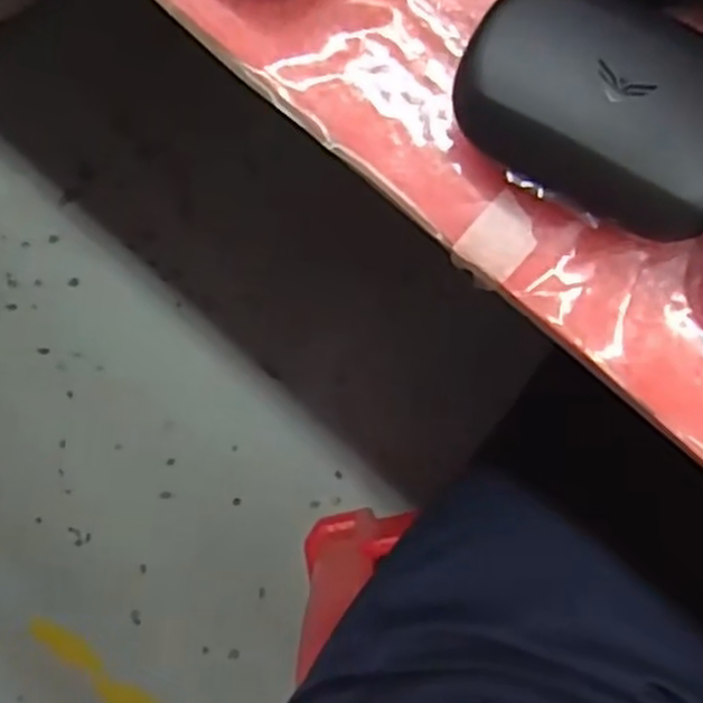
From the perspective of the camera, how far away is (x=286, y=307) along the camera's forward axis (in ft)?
3.284

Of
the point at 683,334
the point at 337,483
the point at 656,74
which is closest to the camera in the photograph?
the point at 656,74

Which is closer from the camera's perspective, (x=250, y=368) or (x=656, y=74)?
(x=656, y=74)

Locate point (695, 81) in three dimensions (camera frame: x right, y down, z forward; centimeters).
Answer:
(9.3, -7.3, 22.2)

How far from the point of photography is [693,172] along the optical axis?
0.225 meters

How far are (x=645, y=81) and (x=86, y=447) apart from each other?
35.74 inches

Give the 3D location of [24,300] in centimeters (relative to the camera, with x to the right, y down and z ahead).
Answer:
(-39.3, -6.2, 102.7)

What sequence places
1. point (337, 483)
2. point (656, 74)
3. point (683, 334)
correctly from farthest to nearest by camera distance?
1. point (337, 483)
2. point (683, 334)
3. point (656, 74)

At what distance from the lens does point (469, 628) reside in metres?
0.426

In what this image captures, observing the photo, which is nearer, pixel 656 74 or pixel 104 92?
pixel 656 74

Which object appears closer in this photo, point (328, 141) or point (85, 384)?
point (328, 141)

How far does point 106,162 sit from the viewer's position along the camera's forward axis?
1041mm

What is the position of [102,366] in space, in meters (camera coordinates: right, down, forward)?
(-0.296, 0.018, 1.018)

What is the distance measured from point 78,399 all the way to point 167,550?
0.683ft

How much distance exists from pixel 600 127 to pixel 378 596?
0.313m

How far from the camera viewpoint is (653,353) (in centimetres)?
25.9

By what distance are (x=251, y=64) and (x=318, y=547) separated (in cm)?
77.4

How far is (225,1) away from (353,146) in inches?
2.50

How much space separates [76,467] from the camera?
3.337 ft

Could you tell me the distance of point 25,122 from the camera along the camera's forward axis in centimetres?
103.3

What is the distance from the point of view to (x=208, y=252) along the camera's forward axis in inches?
40.28

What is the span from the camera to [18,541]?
3.332ft

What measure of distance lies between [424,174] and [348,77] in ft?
0.131
